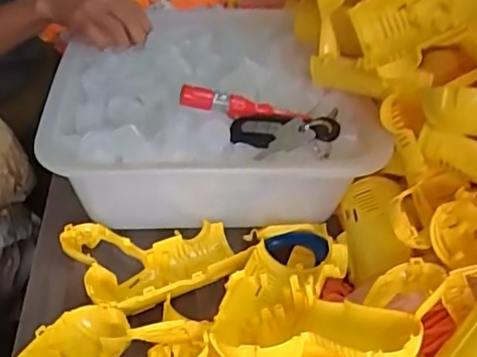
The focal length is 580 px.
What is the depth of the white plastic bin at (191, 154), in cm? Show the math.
Opposite edges: (34, 149), (393, 141)
Real size: about 38.0 cm
Size in the image = sqrt((393 - 34)^2 + (149 - 141)^2) = 359 px
Depth = focal length * real size / size in the image = 580 * 38.0 / 359 = 61.4 cm
